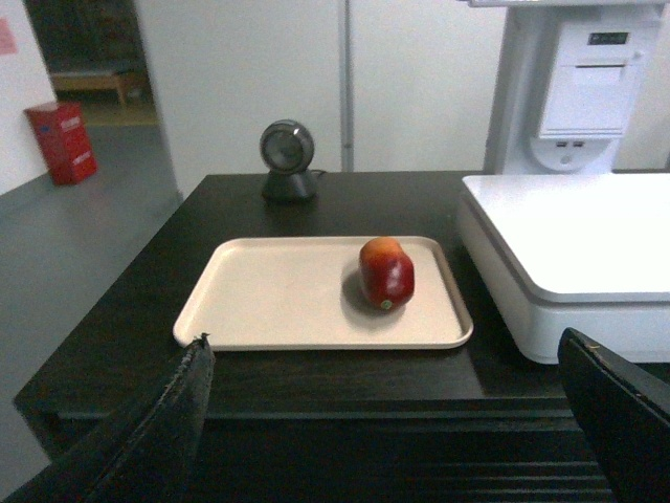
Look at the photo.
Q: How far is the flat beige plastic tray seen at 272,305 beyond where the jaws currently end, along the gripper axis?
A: 309 mm
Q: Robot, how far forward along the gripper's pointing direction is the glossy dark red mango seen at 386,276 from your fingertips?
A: 289 mm
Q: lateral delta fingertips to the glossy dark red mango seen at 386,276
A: 35 mm right
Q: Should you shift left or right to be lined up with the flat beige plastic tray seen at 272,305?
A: Left
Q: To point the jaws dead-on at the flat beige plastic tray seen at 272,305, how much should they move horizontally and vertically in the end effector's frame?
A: 89 mm left / 215 mm down
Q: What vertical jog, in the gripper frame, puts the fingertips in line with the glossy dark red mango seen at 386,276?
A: 163 mm down
